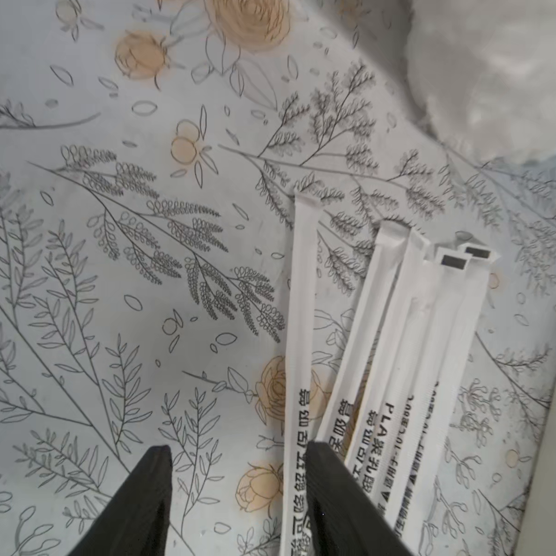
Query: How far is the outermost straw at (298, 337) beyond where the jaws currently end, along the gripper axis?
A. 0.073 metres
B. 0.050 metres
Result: B
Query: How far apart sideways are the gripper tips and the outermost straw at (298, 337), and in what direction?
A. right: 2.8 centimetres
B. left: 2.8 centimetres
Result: A
